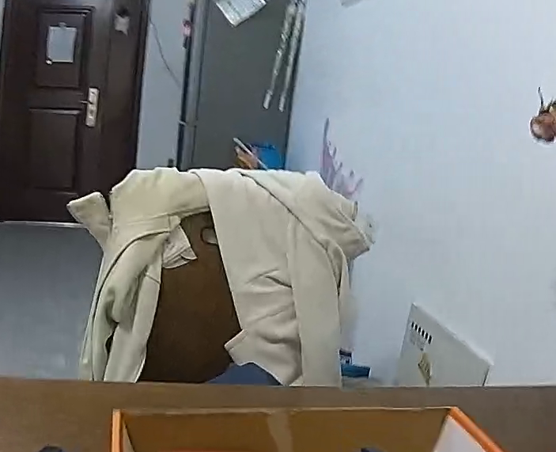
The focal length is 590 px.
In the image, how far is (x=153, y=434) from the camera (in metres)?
0.479

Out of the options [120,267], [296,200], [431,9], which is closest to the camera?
[120,267]

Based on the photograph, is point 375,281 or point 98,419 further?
point 375,281

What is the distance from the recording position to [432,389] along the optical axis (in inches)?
30.08

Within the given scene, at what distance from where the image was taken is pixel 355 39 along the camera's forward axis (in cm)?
228.8

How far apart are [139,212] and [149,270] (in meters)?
0.119

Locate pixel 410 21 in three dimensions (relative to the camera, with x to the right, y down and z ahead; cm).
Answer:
(44.0, -67.7, 183.7)

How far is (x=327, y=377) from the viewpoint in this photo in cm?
121.3

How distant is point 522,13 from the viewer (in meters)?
1.249

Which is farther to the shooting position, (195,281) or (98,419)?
(195,281)

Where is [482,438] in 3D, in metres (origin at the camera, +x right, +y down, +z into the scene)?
(0.193, 0.189, 0.498)

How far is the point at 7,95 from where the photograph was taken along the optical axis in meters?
4.342

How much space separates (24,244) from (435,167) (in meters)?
3.203

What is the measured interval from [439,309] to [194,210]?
75.4cm

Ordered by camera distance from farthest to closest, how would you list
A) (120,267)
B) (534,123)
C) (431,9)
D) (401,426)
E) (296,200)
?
1. (431,9)
2. (296,200)
3. (120,267)
4. (534,123)
5. (401,426)

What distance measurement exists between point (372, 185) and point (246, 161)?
87.9 centimetres

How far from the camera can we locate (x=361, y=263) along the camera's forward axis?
2104 millimetres

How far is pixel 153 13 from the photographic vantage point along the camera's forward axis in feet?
14.747

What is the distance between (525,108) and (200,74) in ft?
6.819

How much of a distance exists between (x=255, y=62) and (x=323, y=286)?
2.103 m

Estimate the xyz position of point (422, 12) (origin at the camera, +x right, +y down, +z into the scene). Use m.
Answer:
(0.463, -0.681, 1.751)

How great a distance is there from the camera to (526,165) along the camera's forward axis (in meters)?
1.238

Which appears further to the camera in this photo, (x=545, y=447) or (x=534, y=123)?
(x=534, y=123)
